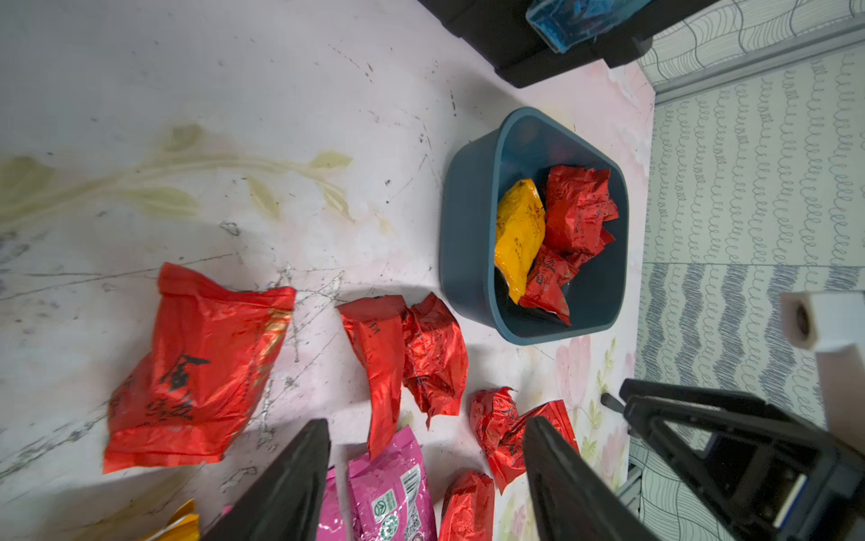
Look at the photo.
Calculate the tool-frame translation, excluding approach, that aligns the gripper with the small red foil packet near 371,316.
Left 0.035 metres, down 0.027 metres.
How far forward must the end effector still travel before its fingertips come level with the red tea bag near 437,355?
0.101 metres.
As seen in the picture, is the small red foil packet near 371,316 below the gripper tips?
No.
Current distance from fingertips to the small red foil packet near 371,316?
0.105 metres.
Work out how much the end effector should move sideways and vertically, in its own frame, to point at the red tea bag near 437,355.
Right 0.007 metres, down 0.063 metres.
